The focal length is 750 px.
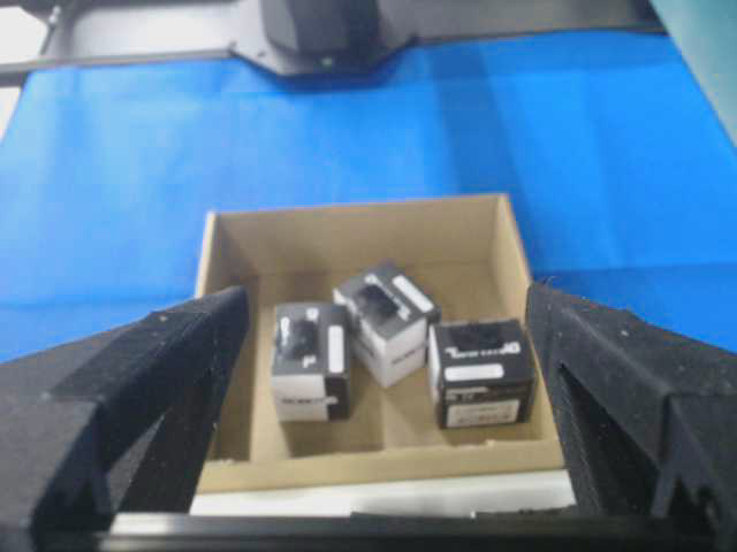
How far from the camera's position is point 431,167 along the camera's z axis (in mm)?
658

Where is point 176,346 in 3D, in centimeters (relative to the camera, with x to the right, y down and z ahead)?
(-2.9, 0.9, 11.6)

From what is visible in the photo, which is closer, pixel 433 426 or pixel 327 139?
pixel 433 426

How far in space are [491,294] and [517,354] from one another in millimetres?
104

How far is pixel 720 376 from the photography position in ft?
0.33

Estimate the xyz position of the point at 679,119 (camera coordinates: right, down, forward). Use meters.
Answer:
(0.291, -0.155, 0.688)

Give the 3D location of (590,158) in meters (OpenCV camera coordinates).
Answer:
(0.199, -0.113, 0.657)

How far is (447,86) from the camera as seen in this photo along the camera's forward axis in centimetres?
73.7

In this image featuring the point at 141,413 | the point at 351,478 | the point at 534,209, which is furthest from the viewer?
the point at 534,209

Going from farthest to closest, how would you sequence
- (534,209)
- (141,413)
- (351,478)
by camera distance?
1. (534,209)
2. (351,478)
3. (141,413)

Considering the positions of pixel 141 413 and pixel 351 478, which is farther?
pixel 351 478

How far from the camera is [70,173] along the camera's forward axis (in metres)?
0.68

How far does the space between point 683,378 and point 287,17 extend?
713mm

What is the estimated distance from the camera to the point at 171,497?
12.0cm

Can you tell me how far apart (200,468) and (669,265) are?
515mm

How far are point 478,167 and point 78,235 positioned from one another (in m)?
0.34

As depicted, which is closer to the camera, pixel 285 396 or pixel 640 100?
pixel 285 396

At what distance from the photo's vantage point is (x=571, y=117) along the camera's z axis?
2.283 ft

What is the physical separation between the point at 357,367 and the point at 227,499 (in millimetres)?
139

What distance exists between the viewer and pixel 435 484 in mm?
422

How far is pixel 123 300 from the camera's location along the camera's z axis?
57.1cm

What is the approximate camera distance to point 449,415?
47.5cm

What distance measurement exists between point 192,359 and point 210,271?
38.6cm
